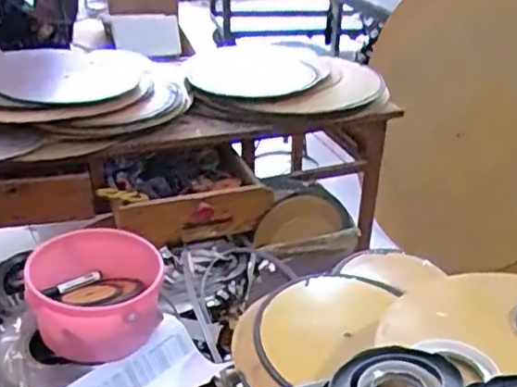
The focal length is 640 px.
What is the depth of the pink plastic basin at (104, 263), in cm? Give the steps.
Edge pixels: (23, 283), (162, 283)
Physical size ~ 23.1 cm
Size in the image = 162 - 23 = 139 px
Distance from the camera = focal length * physical size / size in the image = 640 * 23.1 / 139 = 106.4 cm
